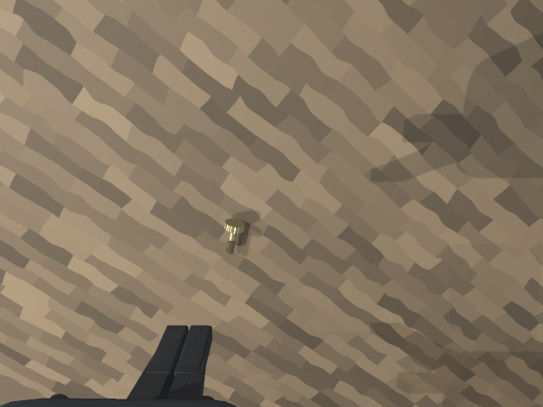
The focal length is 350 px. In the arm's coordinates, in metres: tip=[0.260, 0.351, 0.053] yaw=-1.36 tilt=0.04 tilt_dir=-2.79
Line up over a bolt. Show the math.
Bolt: at (233, 230)
Going straight down, the gripper lands at: (221, 233)
Error right in the picture ≈ 0.009 m
Error up in the picture ≈ 0.007 m
Picture right, in the arm's axes = (cos(yaw), sin(yaw)) = (cos(-1.36), sin(-1.36)) = (0.209, -0.978)
Picture up, in the arm's axes = (-sin(yaw), cos(yaw)) = (0.978, 0.209)
Move = error right × picture right + error up × picture up = 0.009 × (0.209, -0.978) + 0.007 × (0.978, 0.209) = (0.009, -0.007) m
New position = tip + move = (0.260, 0.351) + (0.009, -0.007) = (0.269, 0.344) m
Length of the move = √(0.009² + (-0.007)²) = 0.011 m
Lined up before moving (within 0.02 m)? 0.011 < 0.02, so yes
